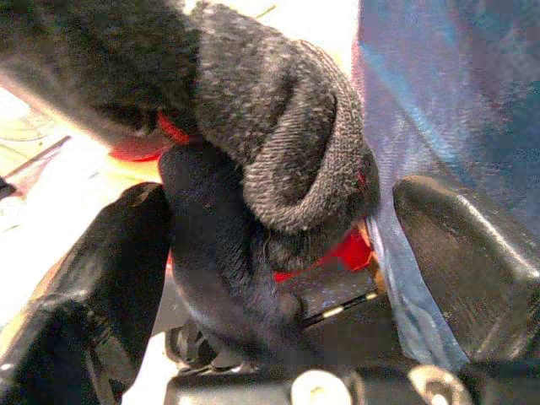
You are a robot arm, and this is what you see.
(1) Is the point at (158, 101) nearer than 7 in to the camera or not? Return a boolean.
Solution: true
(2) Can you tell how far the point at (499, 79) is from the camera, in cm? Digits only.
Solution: 15
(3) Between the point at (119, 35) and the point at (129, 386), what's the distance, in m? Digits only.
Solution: 0.07
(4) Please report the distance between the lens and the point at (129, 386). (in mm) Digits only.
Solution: 66
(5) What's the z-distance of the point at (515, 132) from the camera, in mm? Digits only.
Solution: 151
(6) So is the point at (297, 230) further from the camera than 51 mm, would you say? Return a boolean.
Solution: true
